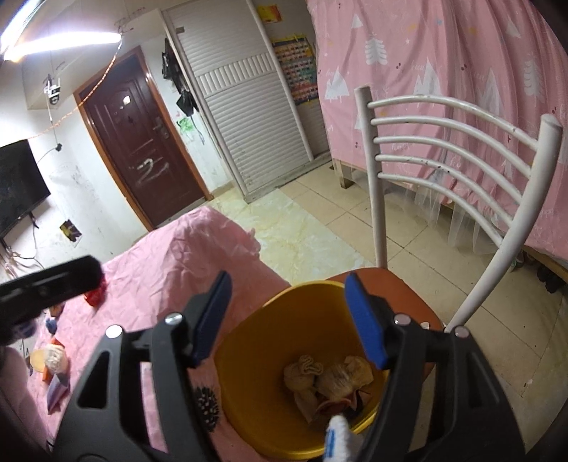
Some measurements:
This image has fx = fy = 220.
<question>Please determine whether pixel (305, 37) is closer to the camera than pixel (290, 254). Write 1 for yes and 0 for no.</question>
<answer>0</answer>
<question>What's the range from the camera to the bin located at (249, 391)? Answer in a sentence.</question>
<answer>It's roughly 26 cm from the lens.</answer>
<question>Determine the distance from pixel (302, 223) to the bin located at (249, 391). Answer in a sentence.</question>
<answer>That's roughly 129 cm.</answer>
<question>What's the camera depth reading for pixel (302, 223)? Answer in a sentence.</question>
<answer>I'd say 151 cm.</answer>
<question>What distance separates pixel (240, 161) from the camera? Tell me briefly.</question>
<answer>About 180 cm.</answer>
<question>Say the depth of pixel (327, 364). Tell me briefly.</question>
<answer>About 35 cm from the camera.</answer>
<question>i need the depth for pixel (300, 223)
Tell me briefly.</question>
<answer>Roughly 152 cm from the viewpoint.</answer>
